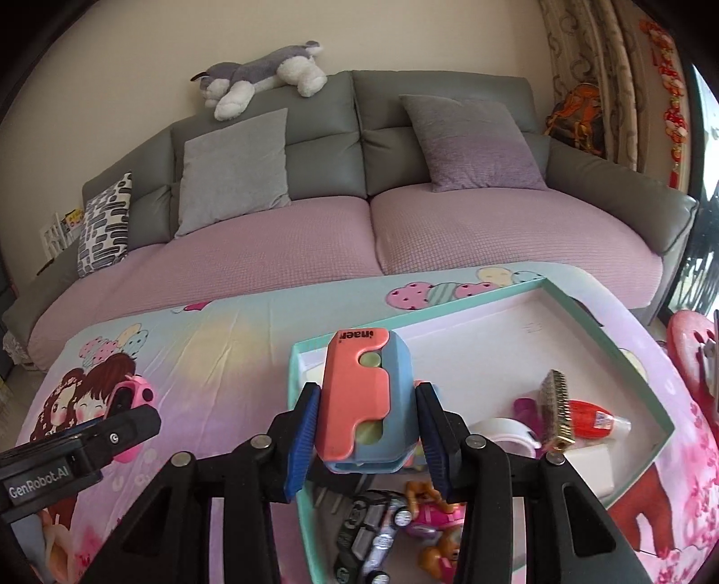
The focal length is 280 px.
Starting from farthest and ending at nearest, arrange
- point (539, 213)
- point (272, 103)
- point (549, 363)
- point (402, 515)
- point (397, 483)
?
1. point (272, 103)
2. point (539, 213)
3. point (549, 363)
4. point (397, 483)
5. point (402, 515)

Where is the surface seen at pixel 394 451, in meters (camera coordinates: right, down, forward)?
(0.011, 0.049, 0.093)

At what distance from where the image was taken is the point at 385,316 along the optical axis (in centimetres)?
30.8

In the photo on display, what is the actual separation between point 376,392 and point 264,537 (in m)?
0.073

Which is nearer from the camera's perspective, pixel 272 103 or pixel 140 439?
pixel 140 439

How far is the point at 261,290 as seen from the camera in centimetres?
42.7

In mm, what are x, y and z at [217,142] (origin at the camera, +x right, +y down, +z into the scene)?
(-494, -589, 694)

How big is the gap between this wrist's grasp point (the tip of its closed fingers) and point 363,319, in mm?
185

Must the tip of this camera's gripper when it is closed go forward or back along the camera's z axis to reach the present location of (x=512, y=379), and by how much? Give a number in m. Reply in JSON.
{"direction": "forward", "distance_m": 0.087}

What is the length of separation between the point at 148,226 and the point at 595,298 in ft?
4.485

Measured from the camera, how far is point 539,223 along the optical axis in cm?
47.6

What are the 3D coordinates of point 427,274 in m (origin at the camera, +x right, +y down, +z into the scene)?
(0.088, -0.060, 0.375)

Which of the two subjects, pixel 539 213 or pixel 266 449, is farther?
pixel 539 213

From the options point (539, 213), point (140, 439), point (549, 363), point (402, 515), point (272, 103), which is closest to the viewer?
point (140, 439)

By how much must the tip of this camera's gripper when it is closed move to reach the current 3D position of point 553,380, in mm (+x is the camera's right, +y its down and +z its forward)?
(148, 13, 48)

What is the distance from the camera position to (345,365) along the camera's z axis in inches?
4.70

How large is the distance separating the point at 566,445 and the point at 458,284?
0.807 feet

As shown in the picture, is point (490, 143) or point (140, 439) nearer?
point (140, 439)

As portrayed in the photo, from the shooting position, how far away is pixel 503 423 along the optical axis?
0.145 meters

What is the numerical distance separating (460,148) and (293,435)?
32.96 inches

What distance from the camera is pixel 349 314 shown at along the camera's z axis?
1.054 ft

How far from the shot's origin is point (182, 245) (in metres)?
0.650

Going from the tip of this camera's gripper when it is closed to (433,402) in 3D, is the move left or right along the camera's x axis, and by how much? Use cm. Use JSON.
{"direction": "right", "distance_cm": 2.5}

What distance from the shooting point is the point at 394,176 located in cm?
81.6

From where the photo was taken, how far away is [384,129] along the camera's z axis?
0.804 m

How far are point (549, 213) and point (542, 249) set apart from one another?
0.200 m

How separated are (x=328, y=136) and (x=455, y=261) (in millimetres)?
720
